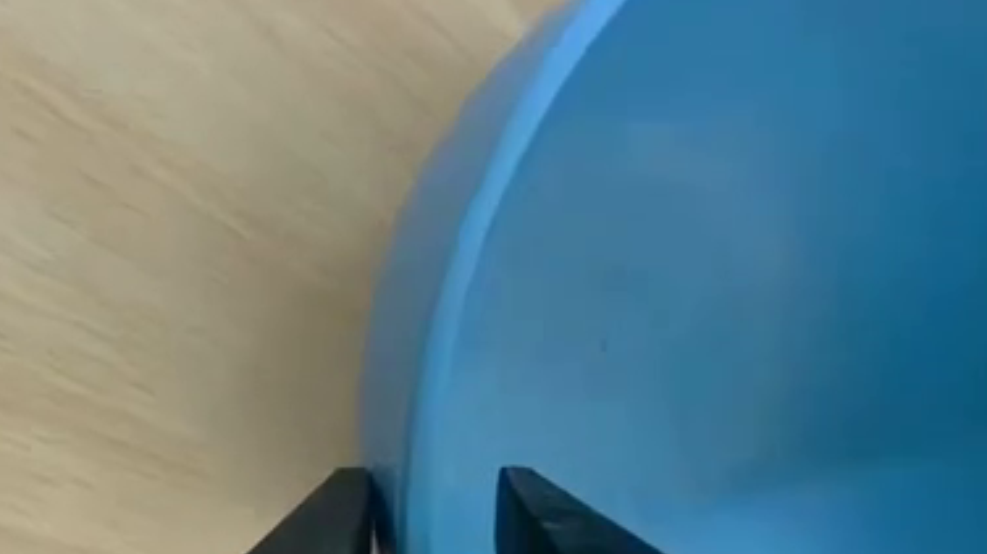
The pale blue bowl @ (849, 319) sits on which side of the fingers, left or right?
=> Confirmed: right.
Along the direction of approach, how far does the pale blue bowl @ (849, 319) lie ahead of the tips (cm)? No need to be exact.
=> 7 cm ahead.
